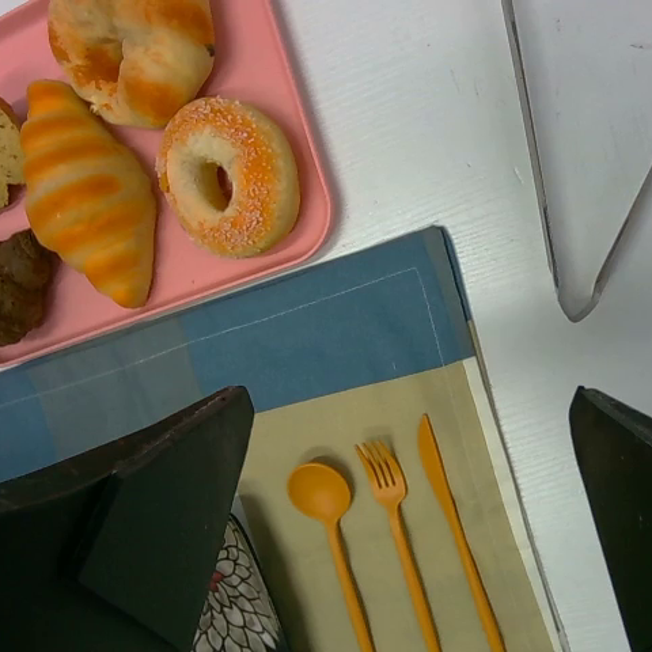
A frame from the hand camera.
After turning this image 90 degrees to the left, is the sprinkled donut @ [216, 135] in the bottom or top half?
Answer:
bottom
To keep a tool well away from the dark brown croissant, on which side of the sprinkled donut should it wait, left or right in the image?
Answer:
right
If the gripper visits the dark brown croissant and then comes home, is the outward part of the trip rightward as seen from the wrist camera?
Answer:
no
